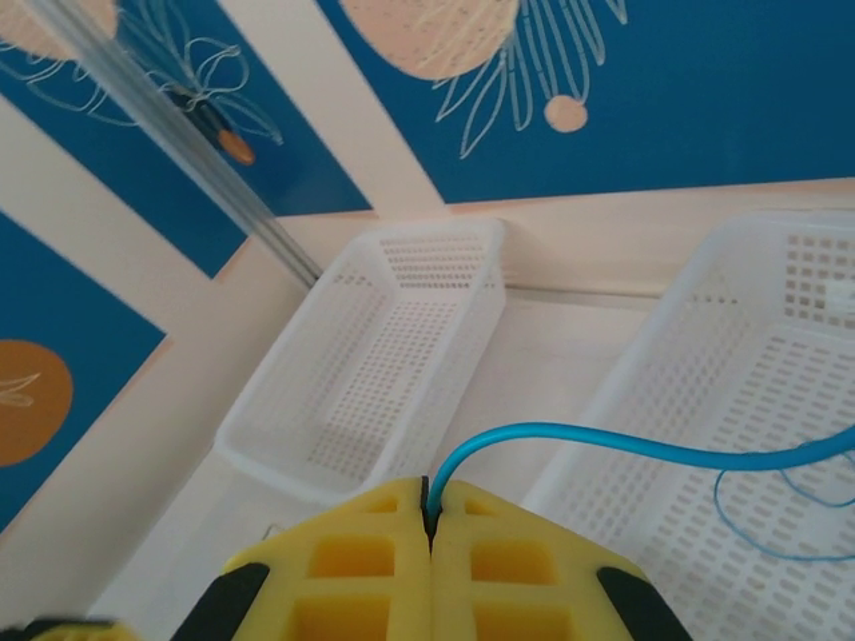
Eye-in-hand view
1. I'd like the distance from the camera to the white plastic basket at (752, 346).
441 mm.
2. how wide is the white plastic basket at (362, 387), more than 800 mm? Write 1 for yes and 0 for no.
0
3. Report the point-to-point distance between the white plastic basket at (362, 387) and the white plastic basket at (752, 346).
430 mm.
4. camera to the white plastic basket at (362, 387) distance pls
672 mm.
